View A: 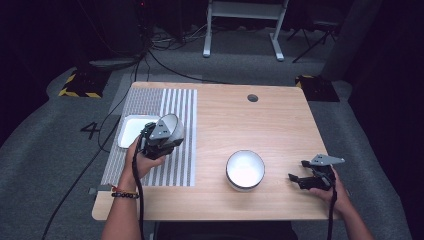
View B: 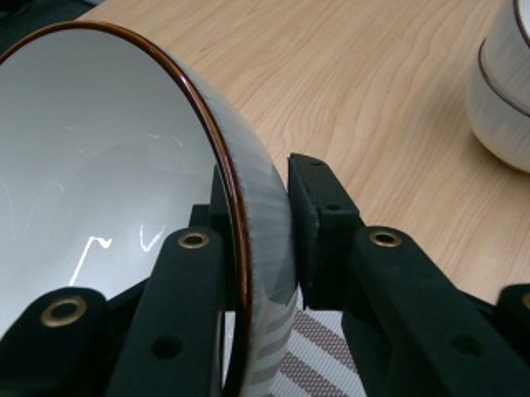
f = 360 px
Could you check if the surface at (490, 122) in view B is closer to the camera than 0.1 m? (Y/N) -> N
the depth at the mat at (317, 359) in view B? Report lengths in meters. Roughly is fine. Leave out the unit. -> 0.19
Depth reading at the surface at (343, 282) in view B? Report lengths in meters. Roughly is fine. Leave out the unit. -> 0.08
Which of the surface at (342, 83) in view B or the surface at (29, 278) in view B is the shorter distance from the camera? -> surface at (29, 278) in view B
